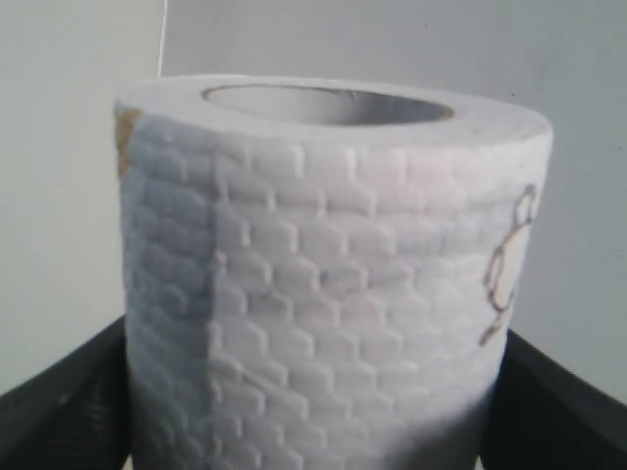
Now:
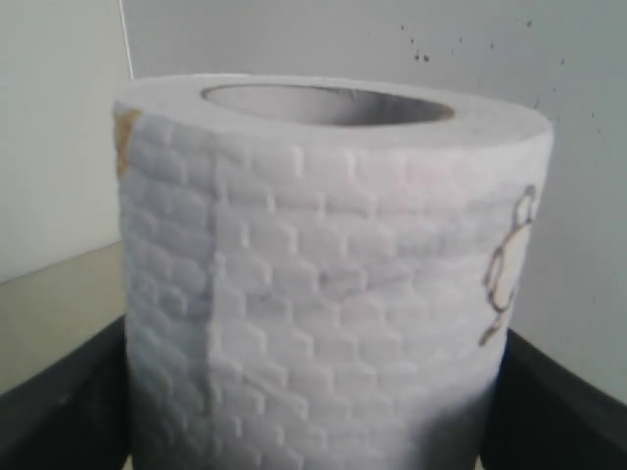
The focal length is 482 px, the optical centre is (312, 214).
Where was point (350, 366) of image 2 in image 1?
moved
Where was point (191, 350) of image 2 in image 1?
moved
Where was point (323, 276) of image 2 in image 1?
moved
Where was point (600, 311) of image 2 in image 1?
out of view
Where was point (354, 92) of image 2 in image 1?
moved
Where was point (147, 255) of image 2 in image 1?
moved
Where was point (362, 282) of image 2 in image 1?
moved
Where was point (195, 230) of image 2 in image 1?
moved
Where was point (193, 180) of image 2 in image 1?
moved
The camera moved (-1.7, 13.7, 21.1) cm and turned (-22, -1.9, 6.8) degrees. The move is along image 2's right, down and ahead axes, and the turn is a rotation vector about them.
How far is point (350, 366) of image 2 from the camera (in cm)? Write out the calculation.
Match in image 1: it moved, so can't triangulate
Depth by eye ≈ 6.6 cm
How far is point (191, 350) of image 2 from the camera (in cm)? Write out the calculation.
Match in image 1: it moved, so can't triangulate
Depth by eye ≈ 6.9 cm
